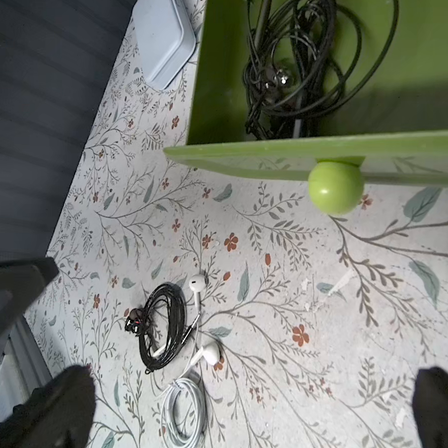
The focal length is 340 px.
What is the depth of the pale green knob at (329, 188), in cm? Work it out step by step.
True span ≈ 2.2 cm
Opposite edges: (309, 188), (363, 188)
Span in pixels = 363 - 309 = 54 px
Depth = focal length × true span / span in pixels = 340 × 2.2 / 54 = 13.9 cm
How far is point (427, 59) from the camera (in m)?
0.151
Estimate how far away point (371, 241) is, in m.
0.233
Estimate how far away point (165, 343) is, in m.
0.349
